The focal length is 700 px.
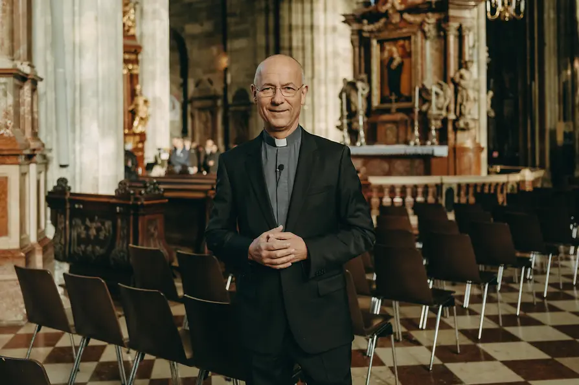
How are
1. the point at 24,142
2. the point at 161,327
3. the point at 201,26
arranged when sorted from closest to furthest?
the point at 161,327, the point at 24,142, the point at 201,26

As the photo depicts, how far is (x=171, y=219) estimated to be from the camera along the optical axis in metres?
9.38

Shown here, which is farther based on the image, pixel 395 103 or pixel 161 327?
pixel 395 103

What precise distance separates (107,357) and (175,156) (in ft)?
31.8

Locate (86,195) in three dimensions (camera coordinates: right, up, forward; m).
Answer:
(-2.26, -0.03, 7.85)

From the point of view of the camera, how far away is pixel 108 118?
9523mm

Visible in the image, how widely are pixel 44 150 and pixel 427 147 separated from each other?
10.2 metres

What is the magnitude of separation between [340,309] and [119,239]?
5.27 metres

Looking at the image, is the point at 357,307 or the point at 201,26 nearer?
the point at 357,307

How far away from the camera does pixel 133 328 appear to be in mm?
4031

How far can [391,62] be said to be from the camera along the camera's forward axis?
17.8m

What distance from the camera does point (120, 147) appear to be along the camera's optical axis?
31.4 ft

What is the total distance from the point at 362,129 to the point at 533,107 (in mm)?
8081

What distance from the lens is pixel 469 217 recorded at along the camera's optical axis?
8.38 metres

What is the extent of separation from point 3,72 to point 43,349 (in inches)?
104

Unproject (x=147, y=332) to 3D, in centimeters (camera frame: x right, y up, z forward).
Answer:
(-79, -79, 394)

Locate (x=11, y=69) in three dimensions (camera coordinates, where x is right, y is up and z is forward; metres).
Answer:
(-2.61, 1.16, 6.62)

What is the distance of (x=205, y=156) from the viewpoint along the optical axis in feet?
56.1

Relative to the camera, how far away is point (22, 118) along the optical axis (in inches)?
272

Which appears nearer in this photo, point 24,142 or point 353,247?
point 353,247

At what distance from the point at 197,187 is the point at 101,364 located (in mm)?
4025

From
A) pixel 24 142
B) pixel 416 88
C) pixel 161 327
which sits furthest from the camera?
pixel 416 88

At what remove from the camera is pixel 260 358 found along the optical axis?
257cm
